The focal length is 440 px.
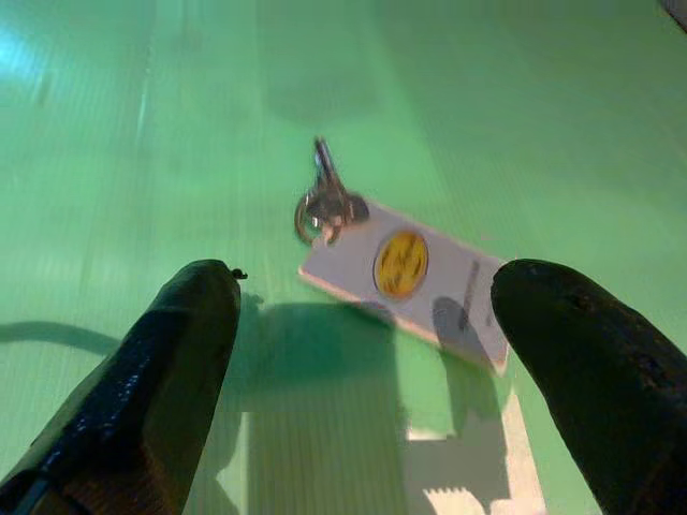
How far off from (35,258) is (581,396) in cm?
15.7

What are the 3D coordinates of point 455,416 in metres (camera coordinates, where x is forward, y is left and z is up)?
(0.136, -0.034, -0.051)

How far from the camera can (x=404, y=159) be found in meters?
0.193

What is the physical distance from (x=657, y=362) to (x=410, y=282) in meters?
0.096

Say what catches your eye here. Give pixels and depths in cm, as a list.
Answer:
- keys (324, 204): 17.0 cm
- white tag (412, 279): 15.8 cm

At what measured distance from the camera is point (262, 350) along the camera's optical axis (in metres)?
0.136

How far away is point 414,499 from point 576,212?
14.3cm

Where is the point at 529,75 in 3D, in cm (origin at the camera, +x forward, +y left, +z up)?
(25.0, -10.6, 10.4)

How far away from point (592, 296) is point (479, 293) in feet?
0.274

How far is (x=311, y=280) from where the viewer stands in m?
0.151

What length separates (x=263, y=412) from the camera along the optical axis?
0.416ft

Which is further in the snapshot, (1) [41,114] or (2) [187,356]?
(1) [41,114]

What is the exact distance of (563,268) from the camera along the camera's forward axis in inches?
3.45

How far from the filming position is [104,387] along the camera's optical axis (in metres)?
0.060

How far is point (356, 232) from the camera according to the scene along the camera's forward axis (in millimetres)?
164

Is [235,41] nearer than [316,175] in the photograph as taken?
No

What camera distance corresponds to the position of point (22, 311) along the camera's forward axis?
0.423ft
